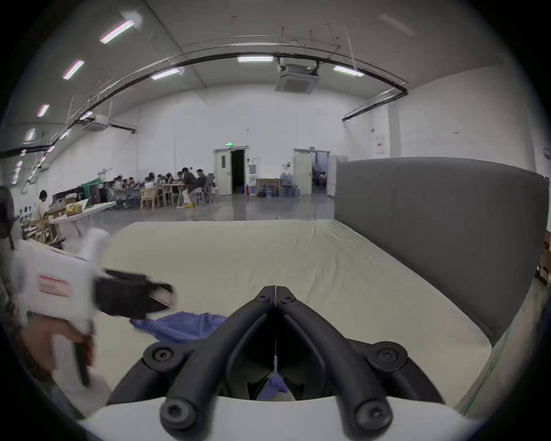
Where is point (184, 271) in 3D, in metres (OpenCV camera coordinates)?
(-0.381, 0.212, 0.600)

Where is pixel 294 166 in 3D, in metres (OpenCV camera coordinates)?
(0.850, -2.457, 7.084)

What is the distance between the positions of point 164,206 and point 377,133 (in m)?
9.95

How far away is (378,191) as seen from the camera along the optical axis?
794 millimetres

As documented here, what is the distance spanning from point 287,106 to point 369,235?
752.2 cm

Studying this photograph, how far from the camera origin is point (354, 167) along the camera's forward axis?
3.339ft

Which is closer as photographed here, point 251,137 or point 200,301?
point 200,301

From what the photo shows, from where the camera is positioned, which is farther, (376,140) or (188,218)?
(376,140)

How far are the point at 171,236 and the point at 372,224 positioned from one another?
1288 mm

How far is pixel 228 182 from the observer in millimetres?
7014

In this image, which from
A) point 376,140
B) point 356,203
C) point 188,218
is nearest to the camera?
point 356,203

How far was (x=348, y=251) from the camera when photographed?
2.604 ft

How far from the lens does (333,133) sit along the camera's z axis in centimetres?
680.0

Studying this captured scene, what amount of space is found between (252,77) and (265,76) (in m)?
0.58

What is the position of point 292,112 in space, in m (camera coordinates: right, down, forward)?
(0.765, -4.944, 6.359)

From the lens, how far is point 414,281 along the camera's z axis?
48.5 cm

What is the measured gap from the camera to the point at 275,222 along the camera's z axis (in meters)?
1.32

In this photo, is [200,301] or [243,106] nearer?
[200,301]

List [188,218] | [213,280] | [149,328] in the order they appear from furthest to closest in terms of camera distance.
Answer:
[188,218] > [213,280] > [149,328]

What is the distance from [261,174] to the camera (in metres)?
7.06

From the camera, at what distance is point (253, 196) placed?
6.83 meters

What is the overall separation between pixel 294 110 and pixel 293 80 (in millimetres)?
3745

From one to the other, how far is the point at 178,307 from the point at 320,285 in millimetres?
484
